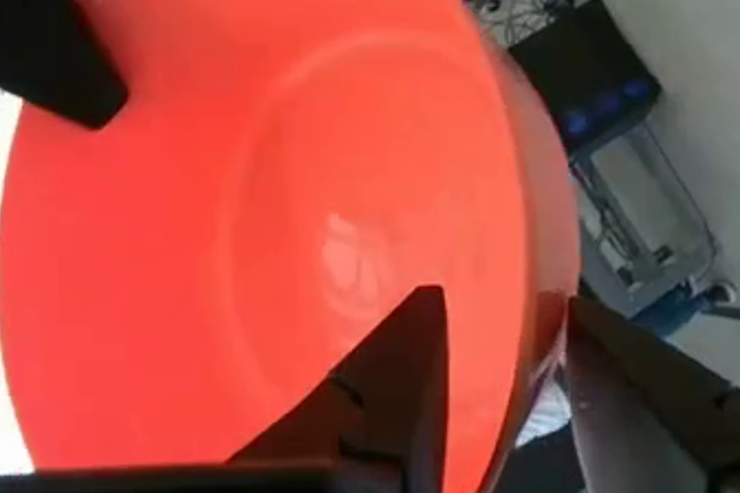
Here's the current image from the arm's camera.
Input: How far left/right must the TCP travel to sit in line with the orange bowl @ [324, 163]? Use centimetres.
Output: left: 4.2
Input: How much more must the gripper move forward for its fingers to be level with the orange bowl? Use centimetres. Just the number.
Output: 7.4
